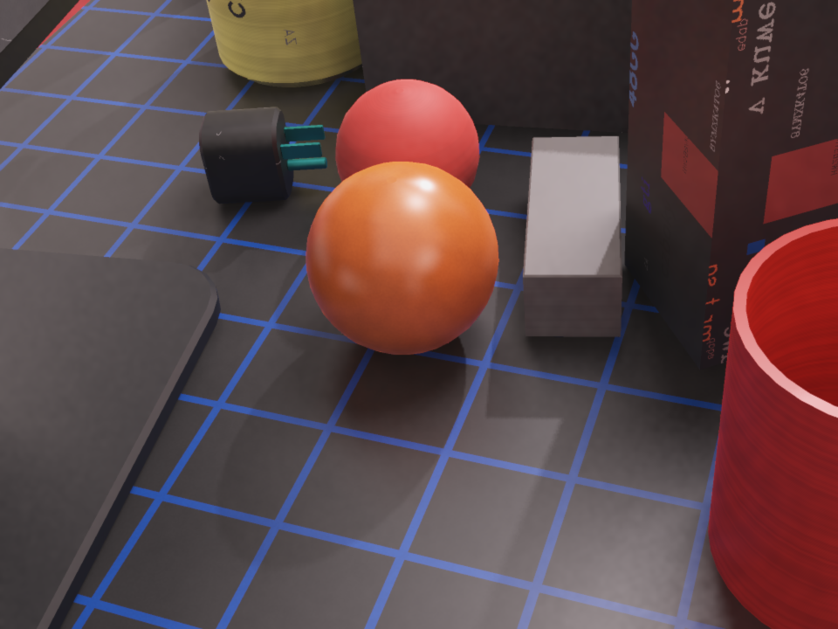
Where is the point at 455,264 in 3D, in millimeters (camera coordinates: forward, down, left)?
(380, -16, -12)

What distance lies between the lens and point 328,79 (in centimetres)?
56.2

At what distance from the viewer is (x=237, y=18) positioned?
54.0 centimetres

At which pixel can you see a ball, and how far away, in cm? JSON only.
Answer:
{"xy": [408, 131], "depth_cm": 43.6}

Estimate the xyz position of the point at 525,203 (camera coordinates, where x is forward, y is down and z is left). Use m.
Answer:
(0.479, -0.045, -0.043)

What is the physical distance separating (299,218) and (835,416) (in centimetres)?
27.2

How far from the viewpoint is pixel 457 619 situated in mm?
338

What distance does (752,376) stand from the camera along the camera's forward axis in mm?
282

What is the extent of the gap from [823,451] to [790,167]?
112 millimetres

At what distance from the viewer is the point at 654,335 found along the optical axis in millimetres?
416

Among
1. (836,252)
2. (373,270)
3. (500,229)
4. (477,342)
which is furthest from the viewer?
(500,229)

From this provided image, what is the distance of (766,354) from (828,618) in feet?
0.241

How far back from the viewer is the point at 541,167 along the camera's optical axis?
447 millimetres

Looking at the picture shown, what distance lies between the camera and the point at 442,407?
400mm

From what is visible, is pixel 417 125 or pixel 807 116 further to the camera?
pixel 417 125

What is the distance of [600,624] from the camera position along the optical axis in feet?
1.090

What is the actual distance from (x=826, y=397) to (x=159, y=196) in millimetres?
290

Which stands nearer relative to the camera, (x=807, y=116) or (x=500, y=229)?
(x=807, y=116)
